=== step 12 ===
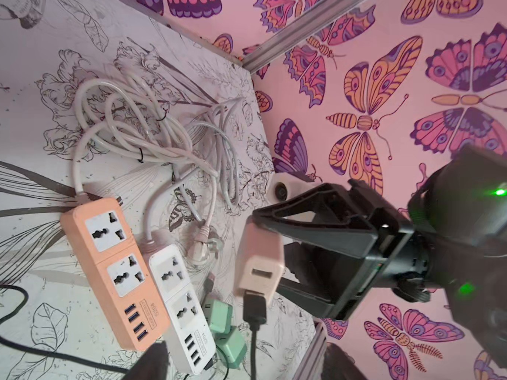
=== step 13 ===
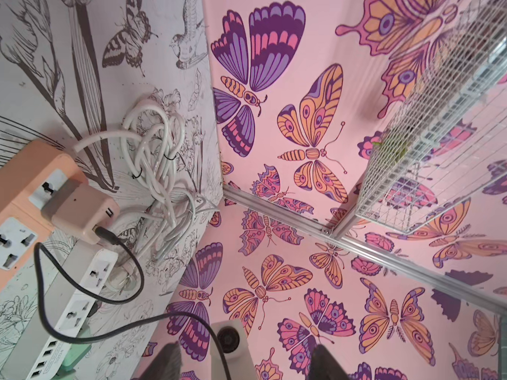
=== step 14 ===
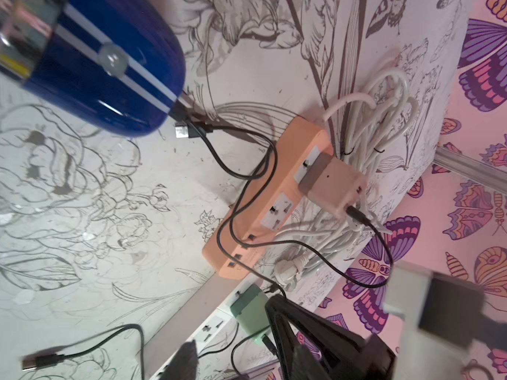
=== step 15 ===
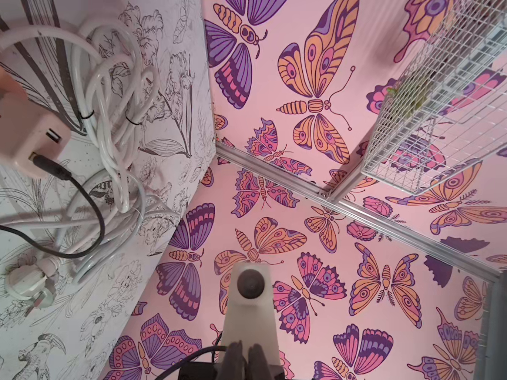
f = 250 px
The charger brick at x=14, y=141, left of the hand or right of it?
left

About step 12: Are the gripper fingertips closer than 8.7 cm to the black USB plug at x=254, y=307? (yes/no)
yes

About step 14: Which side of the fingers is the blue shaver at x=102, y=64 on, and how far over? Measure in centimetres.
left 5.6

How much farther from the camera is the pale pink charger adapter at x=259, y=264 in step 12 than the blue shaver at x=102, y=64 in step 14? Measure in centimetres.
5.4

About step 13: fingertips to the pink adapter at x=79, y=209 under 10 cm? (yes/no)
no

